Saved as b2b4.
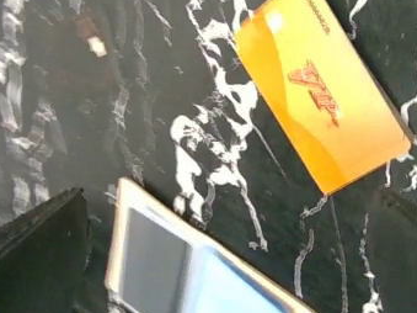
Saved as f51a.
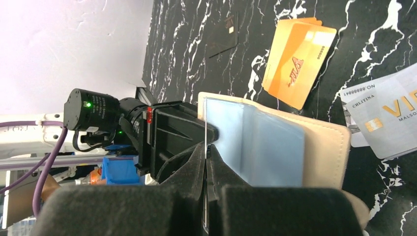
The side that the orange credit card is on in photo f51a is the right.
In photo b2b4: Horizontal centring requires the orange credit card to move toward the left.
